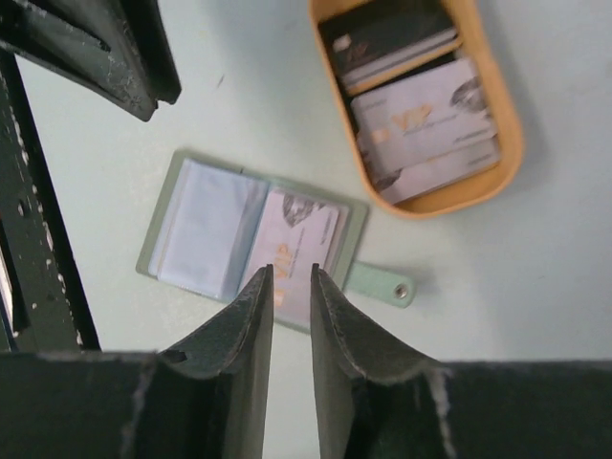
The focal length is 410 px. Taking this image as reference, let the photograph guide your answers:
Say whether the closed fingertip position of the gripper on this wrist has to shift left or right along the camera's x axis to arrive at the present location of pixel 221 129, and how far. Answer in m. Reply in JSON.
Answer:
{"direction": "left", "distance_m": 0.062}

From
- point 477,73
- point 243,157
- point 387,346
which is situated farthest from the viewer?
point 243,157

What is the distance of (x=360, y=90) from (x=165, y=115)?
159 millimetres

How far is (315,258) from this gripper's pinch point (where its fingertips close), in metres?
0.154

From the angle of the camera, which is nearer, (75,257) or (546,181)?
(546,181)

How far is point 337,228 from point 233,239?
3.07 inches

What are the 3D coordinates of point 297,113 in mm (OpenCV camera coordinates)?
(-7, -90, 320)

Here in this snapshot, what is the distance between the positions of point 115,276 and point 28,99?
0.182 metres

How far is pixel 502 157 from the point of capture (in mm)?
285

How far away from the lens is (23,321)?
33.7 centimetres

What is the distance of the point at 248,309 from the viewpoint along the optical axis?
0.336ft

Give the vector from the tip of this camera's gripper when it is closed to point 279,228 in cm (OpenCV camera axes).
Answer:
(-1.4, -1.8, 15.7)

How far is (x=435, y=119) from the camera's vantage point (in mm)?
287

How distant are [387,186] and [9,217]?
0.319m

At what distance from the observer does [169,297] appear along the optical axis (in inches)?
12.77

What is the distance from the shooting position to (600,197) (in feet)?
0.946

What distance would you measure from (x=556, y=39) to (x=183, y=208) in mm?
303

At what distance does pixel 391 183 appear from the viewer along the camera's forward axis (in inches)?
11.51

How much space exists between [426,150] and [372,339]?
0.751ft

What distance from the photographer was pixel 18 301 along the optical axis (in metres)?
0.340

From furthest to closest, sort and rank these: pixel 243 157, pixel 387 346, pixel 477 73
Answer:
pixel 243 157 → pixel 477 73 → pixel 387 346

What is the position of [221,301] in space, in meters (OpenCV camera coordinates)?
(-0.065, 0.055, 0.312)

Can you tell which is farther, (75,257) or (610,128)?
(75,257)

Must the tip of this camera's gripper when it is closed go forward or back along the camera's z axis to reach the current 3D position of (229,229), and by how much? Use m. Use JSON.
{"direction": "forward", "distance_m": 0.162}

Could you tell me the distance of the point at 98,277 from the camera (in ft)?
1.093

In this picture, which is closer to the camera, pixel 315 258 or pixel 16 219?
pixel 315 258

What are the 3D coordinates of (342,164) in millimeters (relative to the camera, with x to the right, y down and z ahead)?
(27, -49, 313)
